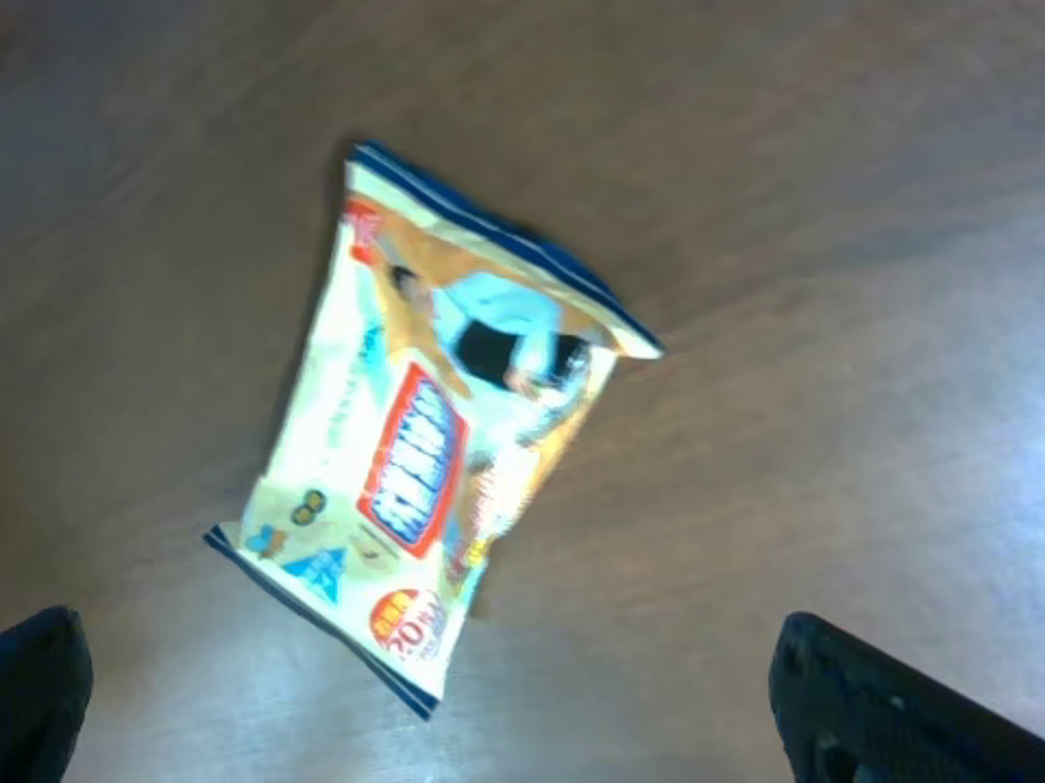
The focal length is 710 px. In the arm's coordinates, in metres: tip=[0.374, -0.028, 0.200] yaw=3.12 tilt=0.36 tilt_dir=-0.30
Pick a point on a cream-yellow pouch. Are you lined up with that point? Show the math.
Cream-yellow pouch: pixel (473, 333)
Spot straight below the gripper: (604, 327)
Offset right in the image ≈ -0.048 m
Offset up in the image ≈ -0.004 m
Image right, in the arm's axes = (cos(yaw), sin(yaw)) = (cos(3.12), sin(3.12)) = (-1.000, 0.022)
Image up, in the arm's axes = (-sin(yaw), cos(yaw)) = (-0.022, -1.000)
Move = offset right × image right + offset up × image up = -0.048 × (-1.000, 0.022) + (-0.004) × (-0.022, -1.000) = (0.048, 0.003) m
Target = tip + move = (0.374, -0.028) + (0.048, 0.003) = (0.422, -0.025) m
Length of the move = √(0.048² + 0.003²) = 0.048 m
Lined up (within 0.02 m)? 0.048 ≥ 0.02, so no
